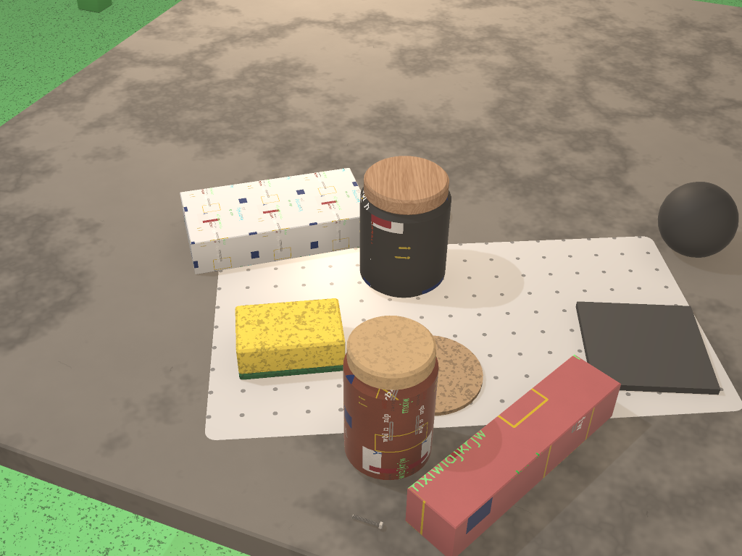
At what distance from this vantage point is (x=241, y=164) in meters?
0.953

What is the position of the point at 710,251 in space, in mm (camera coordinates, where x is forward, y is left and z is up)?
(802, -316, 25)

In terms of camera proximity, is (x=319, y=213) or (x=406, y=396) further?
(x=319, y=213)

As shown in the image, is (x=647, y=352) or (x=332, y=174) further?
(x=332, y=174)

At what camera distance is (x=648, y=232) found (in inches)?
34.02

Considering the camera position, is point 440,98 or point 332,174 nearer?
point 332,174

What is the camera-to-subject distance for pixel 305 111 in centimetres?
104.6

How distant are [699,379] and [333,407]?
29.8 centimetres

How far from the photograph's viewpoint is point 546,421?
2.038 feet

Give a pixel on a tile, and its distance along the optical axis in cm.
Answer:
[647,347], 72.8 cm

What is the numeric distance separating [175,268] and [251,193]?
0.104 m

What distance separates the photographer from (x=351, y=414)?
0.596m

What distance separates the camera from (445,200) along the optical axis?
2.414 feet

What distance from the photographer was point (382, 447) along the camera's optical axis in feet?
1.958

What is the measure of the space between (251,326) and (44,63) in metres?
2.547

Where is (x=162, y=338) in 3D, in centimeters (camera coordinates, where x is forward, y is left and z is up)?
(73.8, 17.9, -5.2)

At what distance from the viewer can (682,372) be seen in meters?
0.705

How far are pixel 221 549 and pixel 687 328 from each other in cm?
100.6

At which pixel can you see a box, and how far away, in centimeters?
(272, 219), 81.1 centimeters
